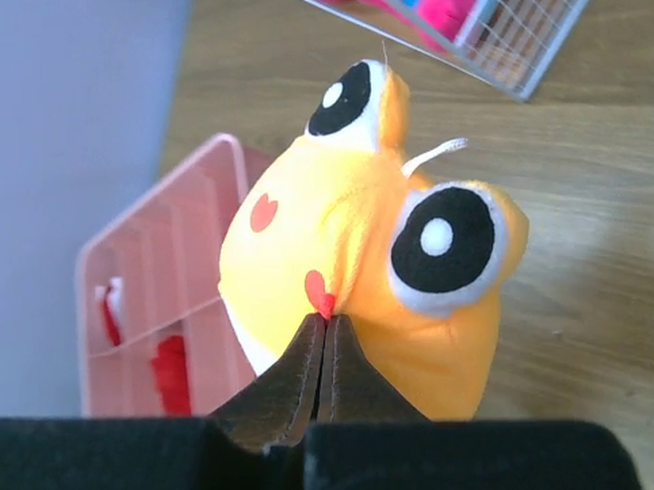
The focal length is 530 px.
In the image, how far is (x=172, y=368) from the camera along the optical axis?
455 millimetres

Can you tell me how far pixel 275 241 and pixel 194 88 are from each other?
1.696 ft

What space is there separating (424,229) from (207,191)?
1.136 ft

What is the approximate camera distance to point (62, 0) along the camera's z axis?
1.990 feet

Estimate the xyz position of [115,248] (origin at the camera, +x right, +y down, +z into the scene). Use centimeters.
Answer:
(-22.1, 0.4, 56.6)

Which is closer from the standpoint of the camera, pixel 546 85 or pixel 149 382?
pixel 546 85

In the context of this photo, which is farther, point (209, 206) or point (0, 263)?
point (0, 263)

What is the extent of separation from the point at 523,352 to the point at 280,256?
21.0 cm

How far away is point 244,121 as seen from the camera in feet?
1.798

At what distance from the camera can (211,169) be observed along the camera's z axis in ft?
1.460

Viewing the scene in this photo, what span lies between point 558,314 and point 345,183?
201mm

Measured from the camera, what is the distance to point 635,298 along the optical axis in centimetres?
27.3

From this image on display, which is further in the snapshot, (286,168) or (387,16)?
(387,16)

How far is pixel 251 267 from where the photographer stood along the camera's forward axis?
0.172 metres

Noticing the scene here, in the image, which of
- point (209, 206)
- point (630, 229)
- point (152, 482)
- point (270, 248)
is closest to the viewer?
point (152, 482)

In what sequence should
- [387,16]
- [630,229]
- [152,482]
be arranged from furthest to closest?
1. [387,16]
2. [630,229]
3. [152,482]

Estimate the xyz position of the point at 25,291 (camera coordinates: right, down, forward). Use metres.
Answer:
(-0.361, 0.056, 0.645)

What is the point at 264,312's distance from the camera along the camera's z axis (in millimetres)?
166

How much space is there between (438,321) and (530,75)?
0.790ft

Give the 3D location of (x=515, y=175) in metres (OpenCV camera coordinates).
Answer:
(0.119, -0.044, 0.330)

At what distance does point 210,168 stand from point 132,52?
1.047 feet

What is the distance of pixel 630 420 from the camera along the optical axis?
10.56 inches

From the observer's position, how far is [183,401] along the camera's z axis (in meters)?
0.447
